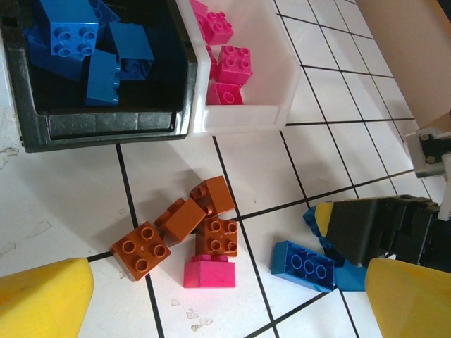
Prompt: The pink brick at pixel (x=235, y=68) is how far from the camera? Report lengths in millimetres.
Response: 288 millimetres

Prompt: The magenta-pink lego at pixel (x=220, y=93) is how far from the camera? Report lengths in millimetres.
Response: 292 millimetres

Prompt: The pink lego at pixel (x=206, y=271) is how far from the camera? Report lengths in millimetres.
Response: 209 millimetres

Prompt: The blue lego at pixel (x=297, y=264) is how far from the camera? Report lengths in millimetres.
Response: 270 millimetres

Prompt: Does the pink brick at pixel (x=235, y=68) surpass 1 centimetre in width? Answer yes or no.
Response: yes

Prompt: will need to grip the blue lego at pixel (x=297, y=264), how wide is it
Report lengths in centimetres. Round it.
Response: 4 centimetres

